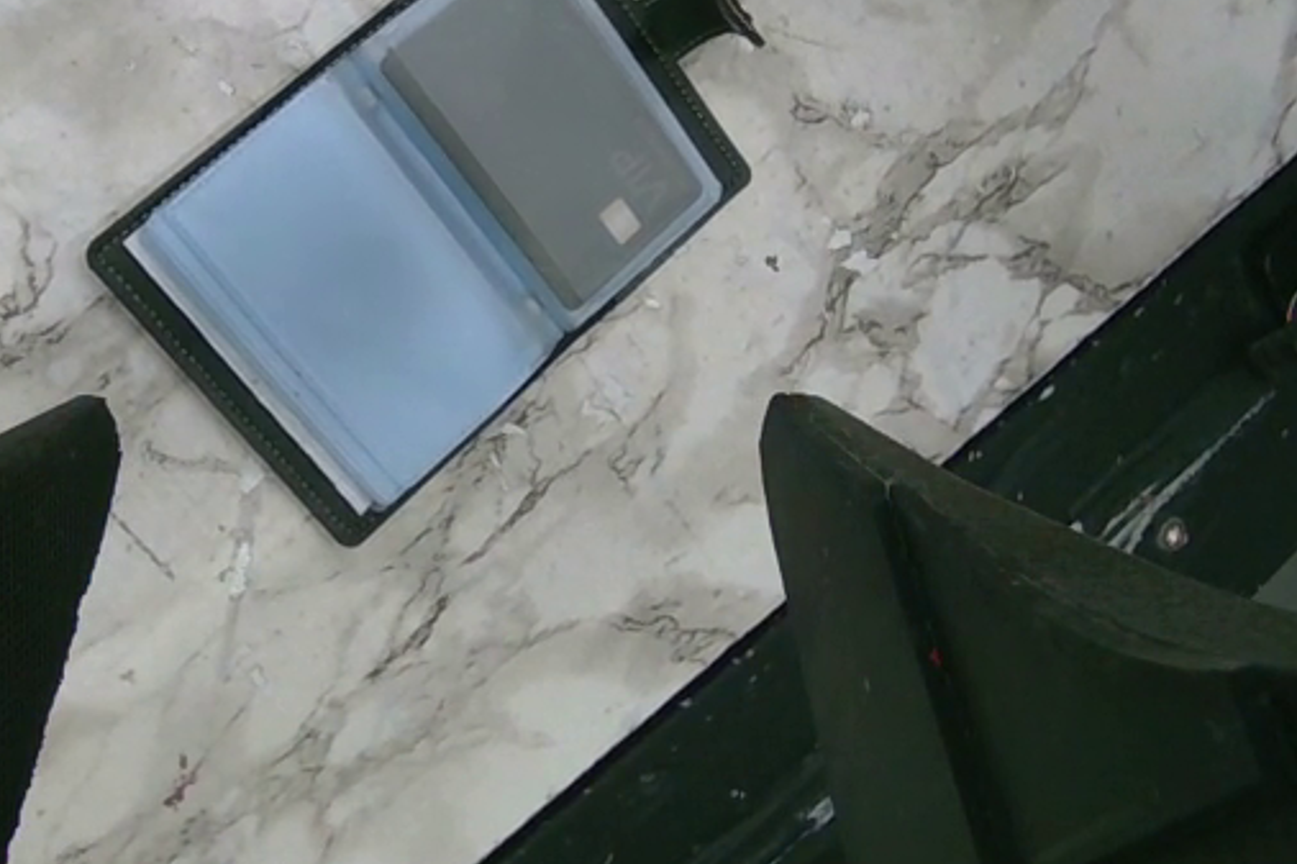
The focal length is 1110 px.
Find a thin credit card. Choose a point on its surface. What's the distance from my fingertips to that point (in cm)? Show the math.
Where the fingertips would meet: pixel (437, 419), depth: about 14.9 cm
Thin credit card: pixel (524, 98), depth: about 29.7 cm
Forward = object depth - fingertip depth = 29.7 - 14.9 = 14.8 cm
Right of the fingertips: about 1.6 cm
Down from the fingertips: about -6.7 cm
Distance = sqrt(forward^2 + right^2 + down^2) = sqrt(14.8^2 + 1.6^2 + (-6.7)^2) = 16.3 cm
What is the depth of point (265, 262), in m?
0.28
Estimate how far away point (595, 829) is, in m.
0.33
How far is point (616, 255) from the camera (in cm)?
30.9
